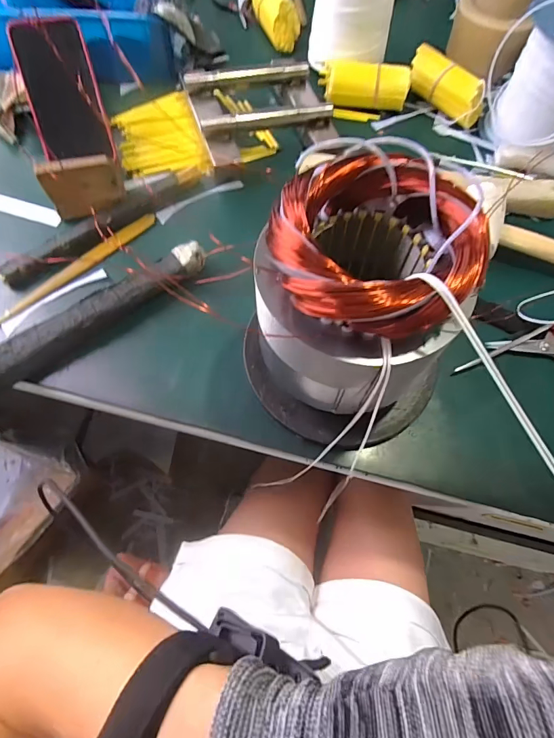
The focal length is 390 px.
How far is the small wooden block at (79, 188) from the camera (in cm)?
46.6
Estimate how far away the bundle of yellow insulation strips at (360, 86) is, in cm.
57.2
